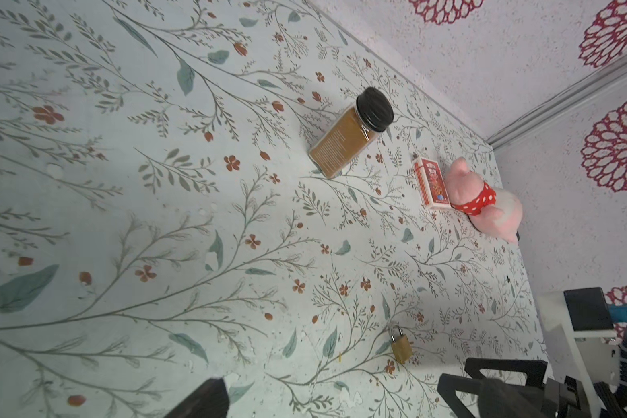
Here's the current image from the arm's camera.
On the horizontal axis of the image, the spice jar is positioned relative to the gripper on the right.
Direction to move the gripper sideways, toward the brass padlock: right.
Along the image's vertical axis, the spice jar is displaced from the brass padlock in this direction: up.
